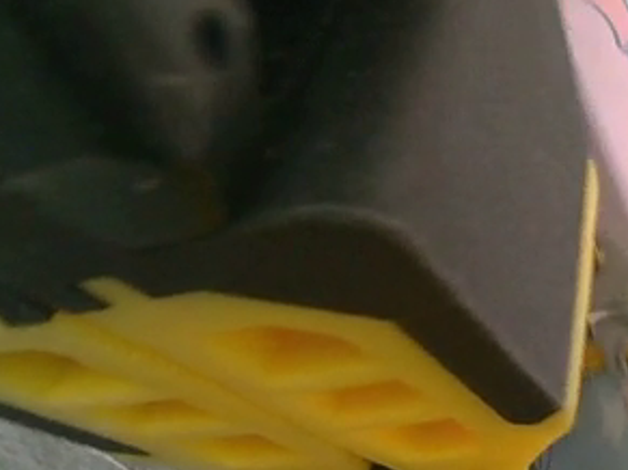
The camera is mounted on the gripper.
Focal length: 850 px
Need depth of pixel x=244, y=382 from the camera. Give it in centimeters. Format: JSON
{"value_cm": 6.6}

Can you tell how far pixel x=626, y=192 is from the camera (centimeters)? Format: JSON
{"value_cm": 12.3}

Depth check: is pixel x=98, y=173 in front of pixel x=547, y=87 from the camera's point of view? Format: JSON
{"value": true}

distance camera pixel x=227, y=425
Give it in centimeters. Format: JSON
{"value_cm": 7.8}

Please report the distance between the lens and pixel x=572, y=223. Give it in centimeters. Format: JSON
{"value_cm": 7.3}

